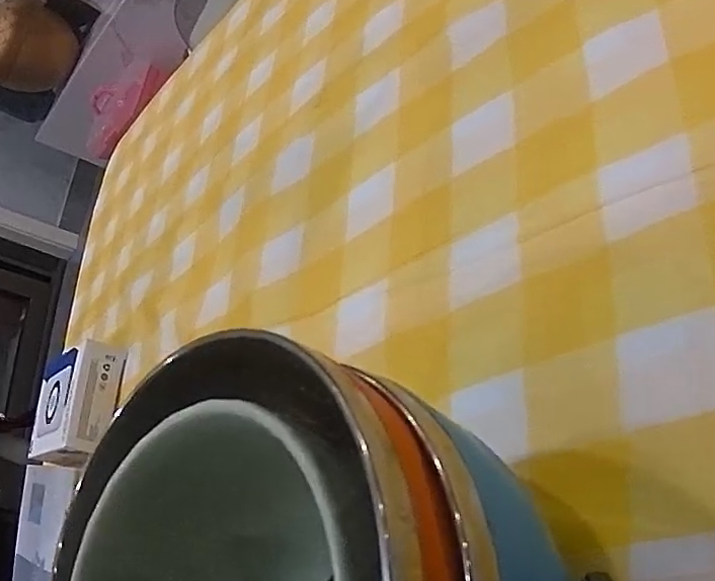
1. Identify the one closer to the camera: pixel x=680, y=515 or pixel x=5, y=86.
pixel x=680, y=515
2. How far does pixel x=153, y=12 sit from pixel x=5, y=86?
about 0.6 m
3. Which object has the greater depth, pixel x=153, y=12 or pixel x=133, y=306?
pixel x=153, y=12
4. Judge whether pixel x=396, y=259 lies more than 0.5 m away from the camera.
no
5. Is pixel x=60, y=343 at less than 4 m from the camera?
yes
